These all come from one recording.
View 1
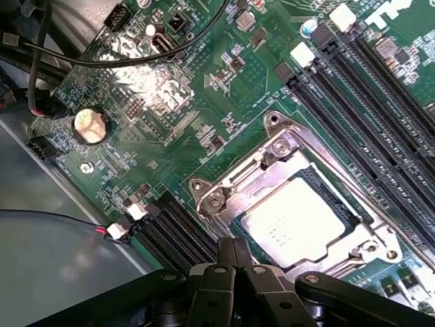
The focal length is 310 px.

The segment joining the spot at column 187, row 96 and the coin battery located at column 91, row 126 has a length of 6.0 centimeters.
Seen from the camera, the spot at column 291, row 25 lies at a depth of 14.7 centimeters.
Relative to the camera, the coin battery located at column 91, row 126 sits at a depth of 17.8 centimeters.
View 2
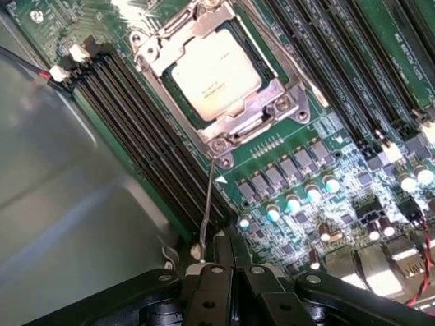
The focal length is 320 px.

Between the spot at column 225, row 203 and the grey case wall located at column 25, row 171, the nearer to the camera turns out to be the grey case wall located at column 25, row 171.
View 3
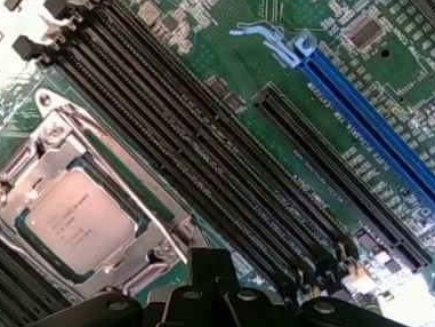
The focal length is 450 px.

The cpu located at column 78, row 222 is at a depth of 19.5 centimeters.
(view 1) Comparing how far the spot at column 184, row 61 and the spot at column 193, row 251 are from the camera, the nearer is the spot at column 184, row 61.
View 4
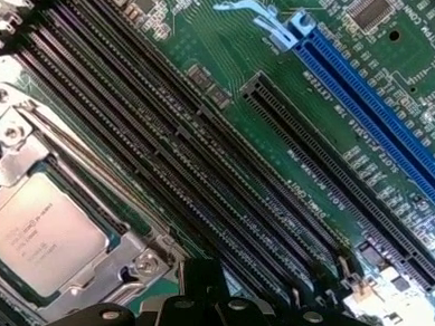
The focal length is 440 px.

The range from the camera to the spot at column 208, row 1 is 13.9 centimeters.
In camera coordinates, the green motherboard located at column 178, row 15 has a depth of 14.1 centimeters.
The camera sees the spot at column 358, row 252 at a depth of 16.2 centimeters.
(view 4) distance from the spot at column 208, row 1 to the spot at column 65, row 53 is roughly 5.1 centimeters
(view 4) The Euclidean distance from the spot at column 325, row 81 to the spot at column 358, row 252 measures 6.6 centimeters.
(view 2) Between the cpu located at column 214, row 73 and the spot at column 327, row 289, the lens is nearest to the spot at column 327, row 289.
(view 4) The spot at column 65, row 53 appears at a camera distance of 14.4 centimeters.
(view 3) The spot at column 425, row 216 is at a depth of 18.2 centimeters.
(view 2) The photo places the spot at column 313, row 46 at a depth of 17.9 centimeters.
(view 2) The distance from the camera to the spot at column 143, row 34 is 19.5 centimeters.
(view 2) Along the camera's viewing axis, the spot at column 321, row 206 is 21.3 centimeters out.
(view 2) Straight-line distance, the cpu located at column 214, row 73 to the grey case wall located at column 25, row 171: 11.6 centimeters.
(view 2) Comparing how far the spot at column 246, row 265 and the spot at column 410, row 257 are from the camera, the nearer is the spot at column 246, row 265.
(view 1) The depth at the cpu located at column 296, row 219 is 16.6 centimeters.
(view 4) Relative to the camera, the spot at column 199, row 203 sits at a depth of 15.6 centimeters.
